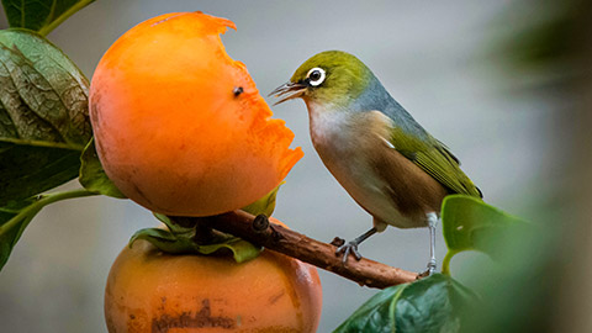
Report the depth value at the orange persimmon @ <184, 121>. 333 mm, roughly.
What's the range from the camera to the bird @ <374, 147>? The bird @ <374, 147> sits about 471 mm away.
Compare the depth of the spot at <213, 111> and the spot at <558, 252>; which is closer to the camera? The spot at <558, 252> is nearer.
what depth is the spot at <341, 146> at 471 mm or so.
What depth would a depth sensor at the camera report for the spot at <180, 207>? That's 352 mm.
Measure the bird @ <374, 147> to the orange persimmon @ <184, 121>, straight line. They're about 157 mm apart.
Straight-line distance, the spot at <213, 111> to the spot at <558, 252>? Around 175 mm.
